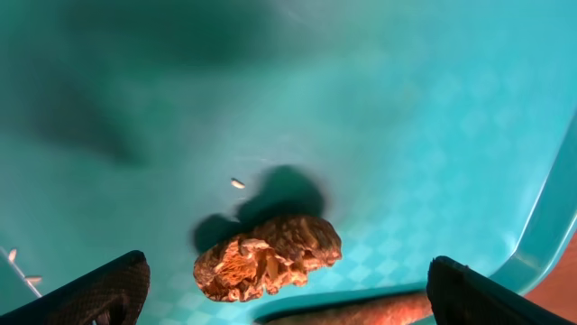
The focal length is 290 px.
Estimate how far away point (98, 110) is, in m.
0.104
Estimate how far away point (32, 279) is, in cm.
13.4
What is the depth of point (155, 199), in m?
0.126
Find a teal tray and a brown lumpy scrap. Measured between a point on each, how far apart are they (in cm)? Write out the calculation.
Teal tray: at (381, 107), depth ≈ 12.3 cm
Brown lumpy scrap: at (265, 260), depth ≈ 13.0 cm
Gap across the image ≈ 8.3 cm
Depth gap = 13.0 − 12.3 = 0.7 cm
Total distance = √(gap across the image² + depth gap²) = √(8.3² + 0.7²) = 8.3 cm
